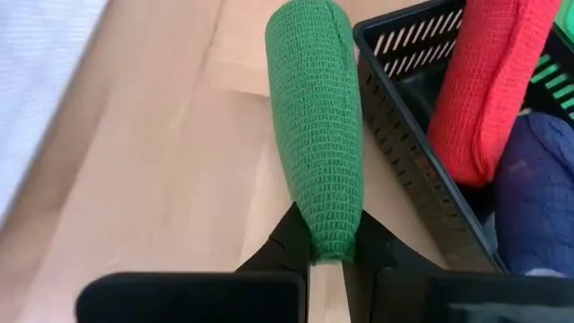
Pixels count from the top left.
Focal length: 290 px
- How much extra distance from the camera does the surface at (47, 245) have compared with the surface at (398, 268)?
- Estimated 0.078 m.
- quick q: the surface at (347, 65) farther from cam than the surface at (467, 13)? True or false?
- False
- What is the Euclidean distance between the surface at (451, 256) and the surface at (47, 245)?
- About 0.203 m apart.
- Determine whether the surface at (388, 41) is positioned at a distance of less than 0.091 m from the camera. True or false?
- False
- depth from camera for the surface at (539, 126)
- Close to 0.147 m.
- Quick one: depth of the surface at (451, 256)?
- Approximately 0.152 m.
